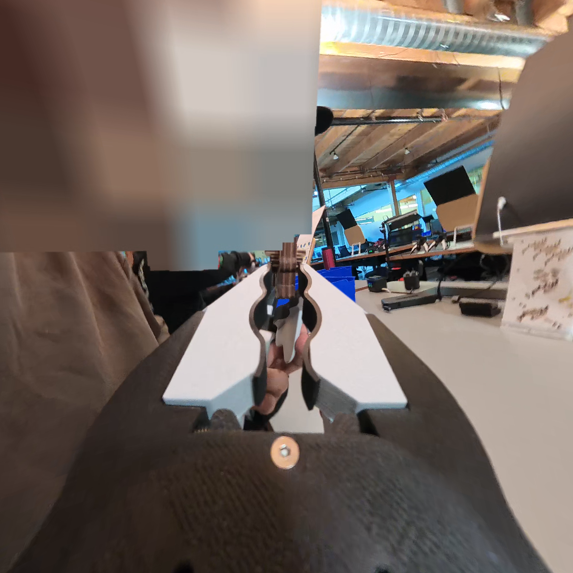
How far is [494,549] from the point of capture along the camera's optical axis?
39 millimetres

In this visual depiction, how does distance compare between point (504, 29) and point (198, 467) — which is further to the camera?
point (504, 29)

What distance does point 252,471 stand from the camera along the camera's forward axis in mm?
47

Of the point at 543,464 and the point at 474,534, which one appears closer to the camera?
the point at 474,534

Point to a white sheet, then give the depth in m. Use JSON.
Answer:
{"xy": [539, 285], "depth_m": 0.385}

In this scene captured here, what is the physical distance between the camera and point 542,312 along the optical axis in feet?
1.226

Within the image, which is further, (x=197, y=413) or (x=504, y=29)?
(x=504, y=29)

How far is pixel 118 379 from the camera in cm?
22.6

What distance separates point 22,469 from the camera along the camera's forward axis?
0.127 m

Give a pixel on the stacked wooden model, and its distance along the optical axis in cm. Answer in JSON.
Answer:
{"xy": [286, 272], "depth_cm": 13.9}

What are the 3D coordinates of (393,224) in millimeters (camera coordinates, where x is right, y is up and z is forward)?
(1050, 612, 2365)

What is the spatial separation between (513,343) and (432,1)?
3.991 meters

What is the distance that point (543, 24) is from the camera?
3056 millimetres

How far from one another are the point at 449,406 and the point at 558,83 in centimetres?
71.2

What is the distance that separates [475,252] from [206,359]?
2.305m

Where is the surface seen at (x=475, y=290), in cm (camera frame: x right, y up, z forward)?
(52.1, -1.2, 66.2)

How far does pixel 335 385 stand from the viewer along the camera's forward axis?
67 mm

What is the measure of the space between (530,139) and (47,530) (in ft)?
2.384

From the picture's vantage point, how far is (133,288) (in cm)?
32.4
